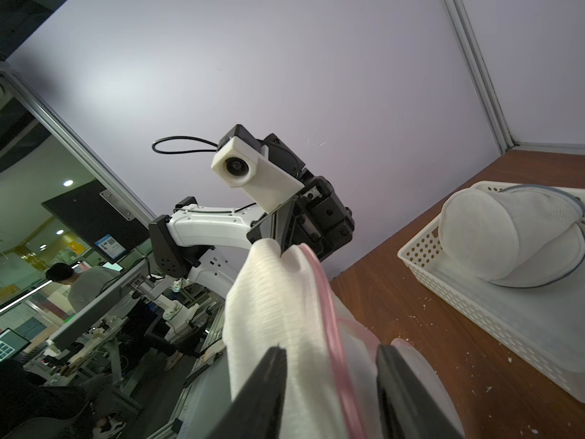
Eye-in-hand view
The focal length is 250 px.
1. the surface at 422,310 further from lens than the surface at 339,30
Return a boolean.
false
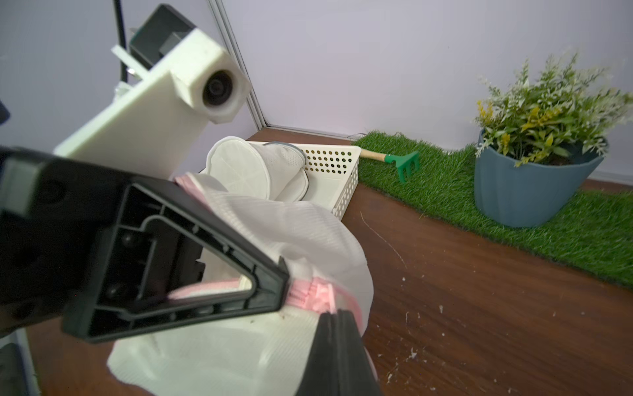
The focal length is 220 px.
2. the surface at 579,379 further from lens than the surface at 84,25
Return a boolean.
false
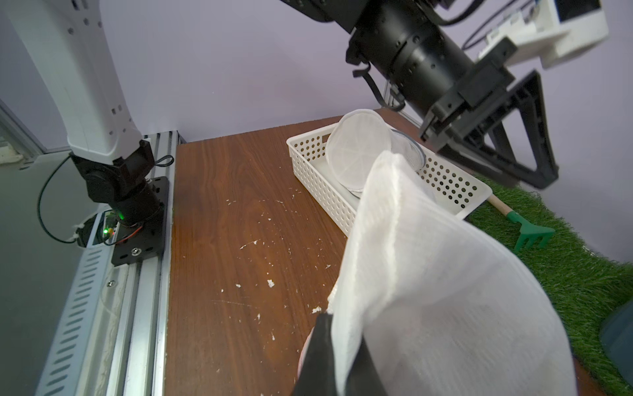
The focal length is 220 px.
3. the surface at 175,258 further from lens than the surface at 78,74
Return a boolean.
true
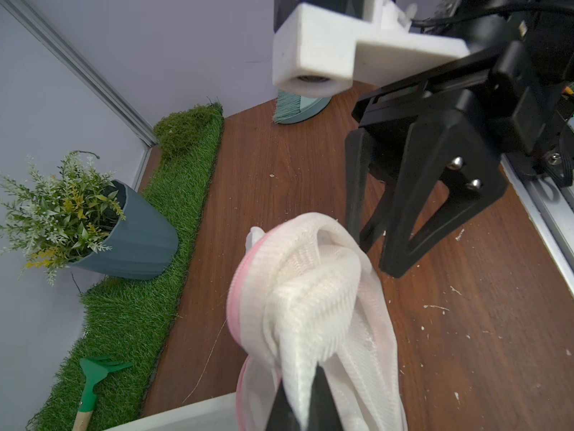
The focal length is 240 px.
4. the surface at 26,63 further from lens than the surface at 404,160
Return a boolean.
true
